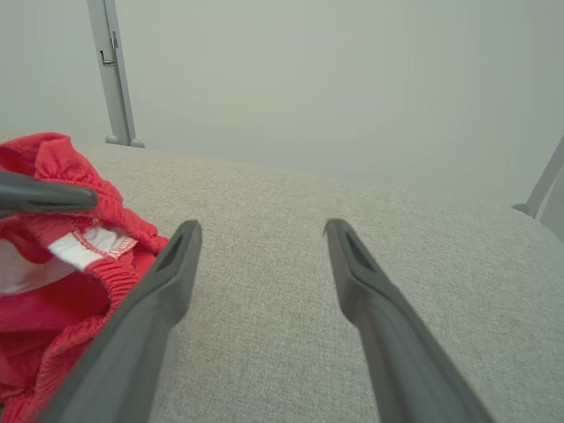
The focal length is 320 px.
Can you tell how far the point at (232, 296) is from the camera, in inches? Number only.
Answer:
9.1
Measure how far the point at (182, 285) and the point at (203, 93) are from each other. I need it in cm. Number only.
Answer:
68.7
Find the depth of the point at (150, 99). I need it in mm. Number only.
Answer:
727
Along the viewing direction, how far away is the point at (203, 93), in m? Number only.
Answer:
0.691
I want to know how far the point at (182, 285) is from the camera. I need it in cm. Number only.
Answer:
8.1
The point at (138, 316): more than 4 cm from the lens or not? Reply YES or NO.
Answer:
YES
